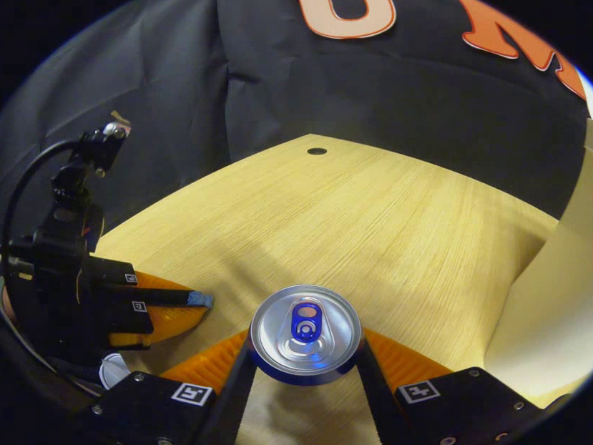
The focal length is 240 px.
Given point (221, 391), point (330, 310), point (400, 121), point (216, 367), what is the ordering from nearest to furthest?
point (221, 391) < point (216, 367) < point (330, 310) < point (400, 121)

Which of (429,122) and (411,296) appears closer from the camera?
(411,296)

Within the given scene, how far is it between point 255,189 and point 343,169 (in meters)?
0.193

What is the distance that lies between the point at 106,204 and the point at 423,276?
0.919 m

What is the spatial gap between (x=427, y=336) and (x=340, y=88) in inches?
25.82

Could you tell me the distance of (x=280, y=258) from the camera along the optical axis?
283 mm

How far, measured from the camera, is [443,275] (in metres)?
0.237

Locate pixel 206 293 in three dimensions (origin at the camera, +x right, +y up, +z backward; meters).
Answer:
(-0.107, -0.093, -0.244)

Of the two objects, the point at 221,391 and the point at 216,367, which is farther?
the point at 216,367

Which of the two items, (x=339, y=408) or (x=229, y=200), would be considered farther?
(x=229, y=200)

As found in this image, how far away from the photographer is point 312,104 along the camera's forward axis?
61.2 centimetres

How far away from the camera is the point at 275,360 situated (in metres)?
0.096

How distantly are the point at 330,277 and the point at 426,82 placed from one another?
50.7 cm

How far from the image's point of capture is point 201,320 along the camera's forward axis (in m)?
0.214

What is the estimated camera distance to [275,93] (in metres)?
0.593

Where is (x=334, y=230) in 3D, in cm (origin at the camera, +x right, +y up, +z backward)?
(5.4, -1.3, -32.3)

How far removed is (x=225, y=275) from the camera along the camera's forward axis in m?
0.266

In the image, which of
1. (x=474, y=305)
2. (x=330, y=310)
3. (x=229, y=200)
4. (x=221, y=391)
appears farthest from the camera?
(x=229, y=200)

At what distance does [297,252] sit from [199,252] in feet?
0.453

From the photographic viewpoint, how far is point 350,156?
1.755 feet

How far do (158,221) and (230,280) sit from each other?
22.5cm

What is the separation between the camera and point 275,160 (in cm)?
53.9

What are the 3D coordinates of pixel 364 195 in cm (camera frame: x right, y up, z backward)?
(12.0, 5.5, -39.3)
